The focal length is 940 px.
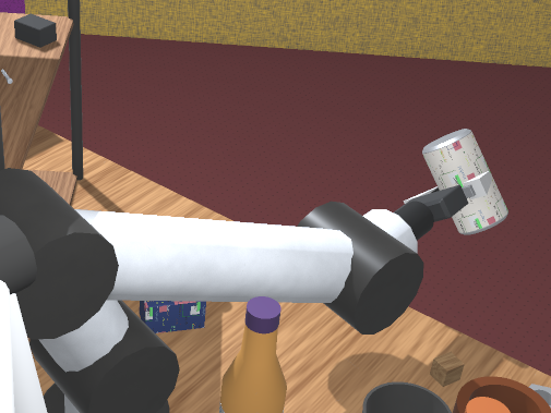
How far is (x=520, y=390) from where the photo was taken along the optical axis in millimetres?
1032

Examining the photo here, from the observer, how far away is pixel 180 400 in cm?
103.0

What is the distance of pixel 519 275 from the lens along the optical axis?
278.6cm

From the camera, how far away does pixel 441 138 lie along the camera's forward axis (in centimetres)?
122.4

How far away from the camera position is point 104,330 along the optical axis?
842mm

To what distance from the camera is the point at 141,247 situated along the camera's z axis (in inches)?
32.16

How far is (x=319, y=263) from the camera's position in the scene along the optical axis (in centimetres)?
95.6

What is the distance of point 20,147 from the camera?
3.129 feet

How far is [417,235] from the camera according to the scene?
43.42 inches

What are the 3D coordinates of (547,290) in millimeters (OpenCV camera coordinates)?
(769, 239, 2739)
